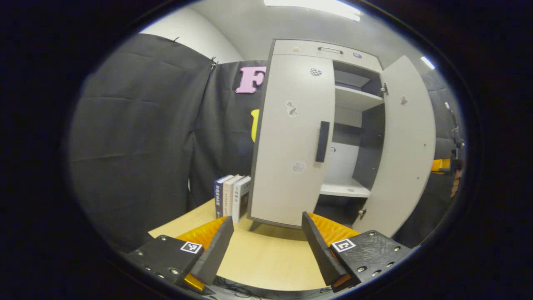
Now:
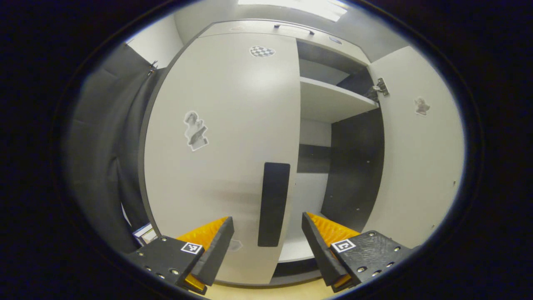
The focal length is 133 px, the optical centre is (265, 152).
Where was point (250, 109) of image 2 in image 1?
[315, 103]
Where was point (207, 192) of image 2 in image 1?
[297, 135]
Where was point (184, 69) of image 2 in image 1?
[279, 79]
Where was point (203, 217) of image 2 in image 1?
[292, 147]
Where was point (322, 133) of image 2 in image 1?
[357, 118]
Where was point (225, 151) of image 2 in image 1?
[306, 118]
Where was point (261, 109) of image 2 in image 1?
[319, 103]
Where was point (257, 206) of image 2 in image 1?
[317, 142]
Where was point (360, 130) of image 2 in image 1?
[376, 116]
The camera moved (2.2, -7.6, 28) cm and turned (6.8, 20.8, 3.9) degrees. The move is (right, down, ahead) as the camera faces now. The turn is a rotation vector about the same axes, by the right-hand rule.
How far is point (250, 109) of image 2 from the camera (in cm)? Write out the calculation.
Match in image 1: (315, 103)
Lens distortion: too large to triangulate
Estimated depth ≈ 17.5 cm
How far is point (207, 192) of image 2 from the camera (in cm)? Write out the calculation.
Match in image 1: (297, 135)
Lens distortion: too large to triangulate
Estimated depth ≈ 16.3 cm
